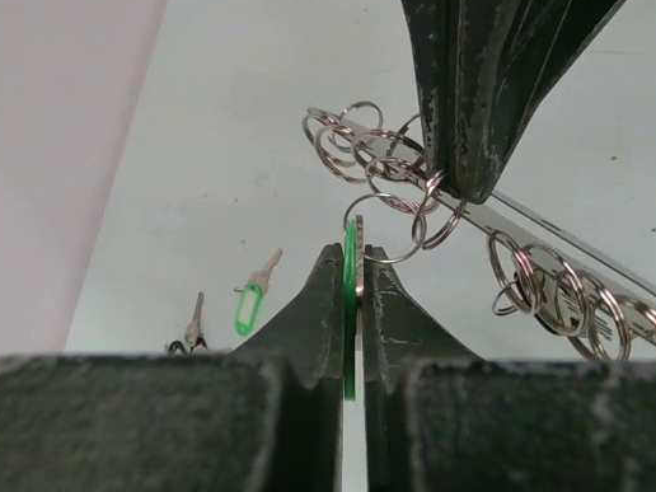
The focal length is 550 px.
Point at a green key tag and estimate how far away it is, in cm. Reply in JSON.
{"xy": [249, 294], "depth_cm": 50.9}
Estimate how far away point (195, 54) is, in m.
0.660
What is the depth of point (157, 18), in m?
0.728
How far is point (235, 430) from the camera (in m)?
0.031
